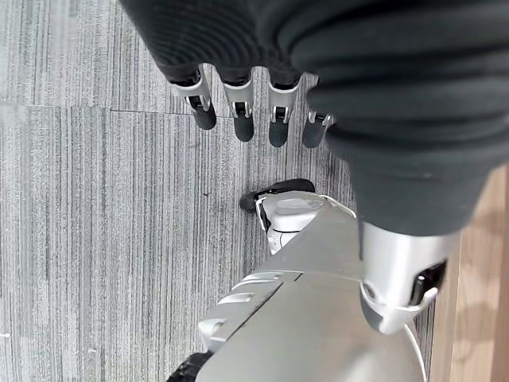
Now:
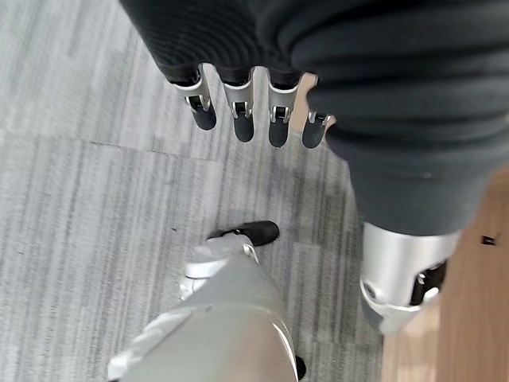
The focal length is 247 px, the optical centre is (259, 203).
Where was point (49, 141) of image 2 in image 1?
[70, 112]
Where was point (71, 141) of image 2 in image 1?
[91, 110]
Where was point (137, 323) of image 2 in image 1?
[182, 287]
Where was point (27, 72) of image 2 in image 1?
[35, 41]
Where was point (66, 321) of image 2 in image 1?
[116, 288]
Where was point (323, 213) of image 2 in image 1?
hidden
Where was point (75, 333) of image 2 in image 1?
[126, 299]
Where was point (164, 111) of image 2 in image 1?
hidden
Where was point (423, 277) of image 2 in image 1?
on the gripper
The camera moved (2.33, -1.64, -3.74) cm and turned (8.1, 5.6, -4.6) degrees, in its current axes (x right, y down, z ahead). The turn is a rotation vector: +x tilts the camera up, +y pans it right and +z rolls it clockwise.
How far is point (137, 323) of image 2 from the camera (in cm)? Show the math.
Same point in image 1: (182, 287)
Lens distortion: small
Corrected for the turn = (182, 287) rotated by (-8.1, -5.6, 4.6) degrees = (140, 324)
Disparity in x = 140 - 137 = 3 px, too small to triangulate
Depth by eye ≈ 57.9 cm
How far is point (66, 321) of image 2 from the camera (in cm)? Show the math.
Same point in image 1: (116, 288)
Lens distortion: small
Corrected for the turn = (116, 288) rotated by (-8.1, -5.6, 4.6) degrees = (62, 322)
Disparity in x = 62 - 66 = -4 px, too small to triangulate
Depth by eye ≈ 55.5 cm
